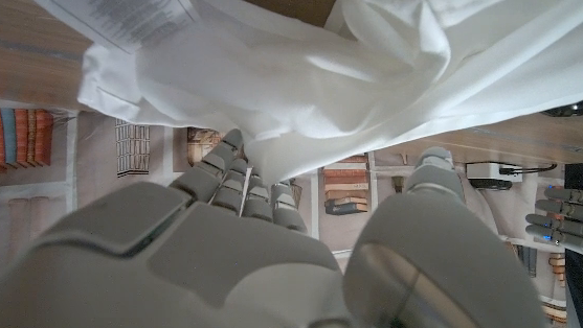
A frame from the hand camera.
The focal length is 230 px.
How far away does pixel (521, 242) sit from the point where this was shot? No need to be exact. Say it as you would aloud. -> seventy-five centimetres
What's the distance from my viewpoint to pixel (529, 149)? No need to be exact. Say it as you would aloud. -> fifty centimetres
From where this photo was taken, how far away is pixel (109, 188)? No need to be exact. Say it as you would aloud. -> forty-eight centimetres
Find the depth of pixel (393, 163). No need to be exact. Say it as you would aloud. -> sixty-five centimetres
What's the camera's distance to pixel (333, 220)? No need to be exact. Say it as you would aloud. -> sixty centimetres
